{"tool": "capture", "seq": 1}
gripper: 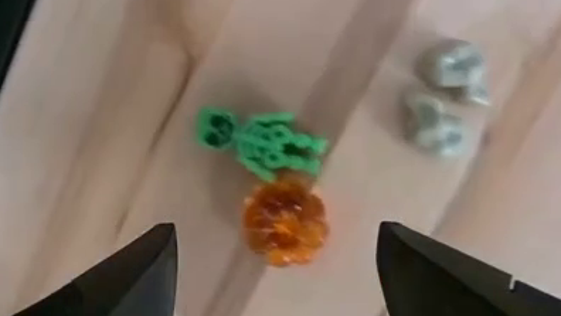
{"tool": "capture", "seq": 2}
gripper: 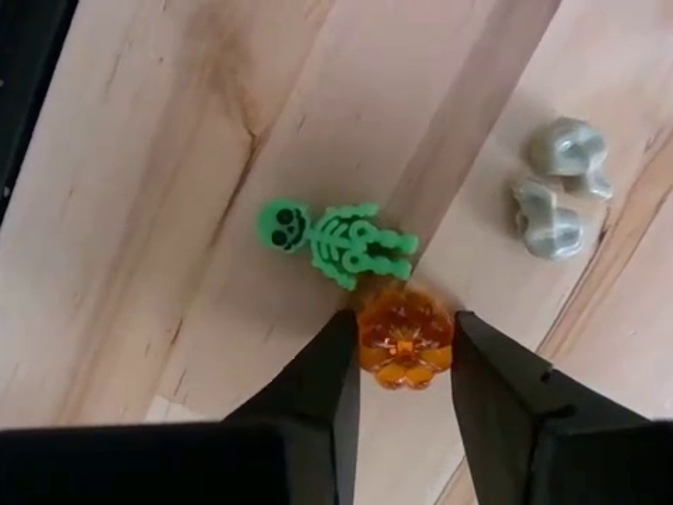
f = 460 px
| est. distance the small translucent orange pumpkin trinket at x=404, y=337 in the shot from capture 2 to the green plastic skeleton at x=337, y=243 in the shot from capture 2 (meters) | 0.025 |
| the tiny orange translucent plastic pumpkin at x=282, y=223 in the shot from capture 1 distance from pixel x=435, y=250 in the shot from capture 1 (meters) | 0.044 |
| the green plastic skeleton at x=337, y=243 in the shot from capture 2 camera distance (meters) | 0.097 |
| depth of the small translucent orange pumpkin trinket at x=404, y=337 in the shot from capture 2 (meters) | 0.096 |
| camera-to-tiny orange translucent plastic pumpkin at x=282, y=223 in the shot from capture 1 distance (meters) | 0.124 |
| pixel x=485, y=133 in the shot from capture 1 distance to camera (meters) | 0.128 |
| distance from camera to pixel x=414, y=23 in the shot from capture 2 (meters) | 0.096 |
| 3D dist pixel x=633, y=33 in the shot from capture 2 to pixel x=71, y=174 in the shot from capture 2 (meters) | 0.129 |
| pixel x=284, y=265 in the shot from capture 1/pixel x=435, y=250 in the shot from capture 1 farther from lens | pixel x=284, y=265 in the shot from capture 1 |
